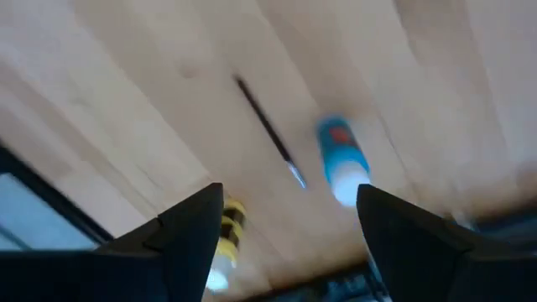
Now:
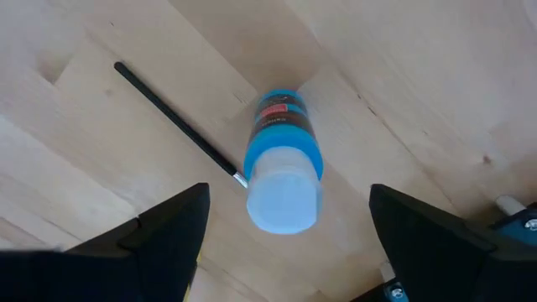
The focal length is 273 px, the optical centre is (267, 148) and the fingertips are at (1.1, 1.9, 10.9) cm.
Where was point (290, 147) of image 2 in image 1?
[355, 161]
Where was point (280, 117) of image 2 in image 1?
[347, 141]
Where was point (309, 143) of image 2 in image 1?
[363, 160]
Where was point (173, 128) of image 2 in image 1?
[260, 129]
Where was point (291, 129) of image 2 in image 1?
[355, 150]
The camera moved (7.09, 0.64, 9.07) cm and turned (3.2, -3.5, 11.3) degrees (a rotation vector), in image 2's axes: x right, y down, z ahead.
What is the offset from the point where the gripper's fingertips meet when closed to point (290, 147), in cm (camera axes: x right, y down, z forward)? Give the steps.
In image 1: (355, 161)
Lens distortion: small
Corrected for the turn = (355, 161) rotated by (-3.2, 3.5, -11.3) degrees = (376, 157)
Shift in x = 376 - 290 = 86 px
Pixels from centre = 376 - 267 = 109 px
Depth = (focal length · move right - pixels from centre · move ahead) / shift = (273 · 7.09 - 109 · 9.07) / 86 = (1935.57 - 988.63) / 86 = 946.94 / 86 = 11.0 cm
Right of the camera = (x - centre x) · depth / focal length = (290 - 267) · 11.0 / 273 = 0.9 cm
Down from the camera = (y - centre y) · depth / focal length = (147 - 148) · 11.0 / 273 = 0.0 cm
Offset = (right, down, depth) - fingertips = (0.9, 0.0, 11.0) - (1.1, 1.9, 10.9) = (-0.2, -1.9, 0.1) cm
If I closed now, would that point be between the fingertips? maybe
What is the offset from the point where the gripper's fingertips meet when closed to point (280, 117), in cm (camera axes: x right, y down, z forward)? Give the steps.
In image 1: (347, 141)
Lens distortion: small
Corrected for the turn = (347, 141) rotated by (-3.2, 3.5, -11.3) degrees = (364, 139)
Shift in x = 364 - 280 = 84 px
Pixels from centre = 364 - 267 = 97 px
Depth = (focal length · move right - pixels from centre · move ahead) / shift = (273 · 7.09 - 97 · 9.07) / 84 = (1935.57 - 879.79) / 84 = 1055.78 / 84 = 12.6 cm
Right of the camera = (x - centre x) · depth / focal length = (280 - 267) · 12.6 / 273 = 0.6 cm
Down from the camera = (y - centre y) · depth / focal length = (117 - 148) · 12.6 / 273 = -1.4 cm
Offset = (right, down, depth) - fingertips = (0.6, -1.4, 12.6) - (1.1, 1.9, 10.9) = (-0.5, -3.3, 1.7) cm
If I closed now, would that point be between the fingertips? no
